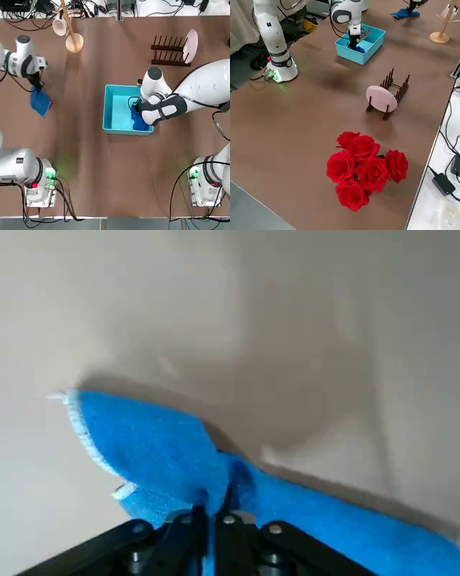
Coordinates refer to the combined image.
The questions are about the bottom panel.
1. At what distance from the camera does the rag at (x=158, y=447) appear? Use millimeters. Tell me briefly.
Roughly 132 mm from the viewpoint.
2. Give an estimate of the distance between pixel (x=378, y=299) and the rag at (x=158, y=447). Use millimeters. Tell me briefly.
Somewhere around 116 mm.
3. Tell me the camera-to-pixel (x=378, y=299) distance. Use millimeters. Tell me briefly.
About 115 mm.
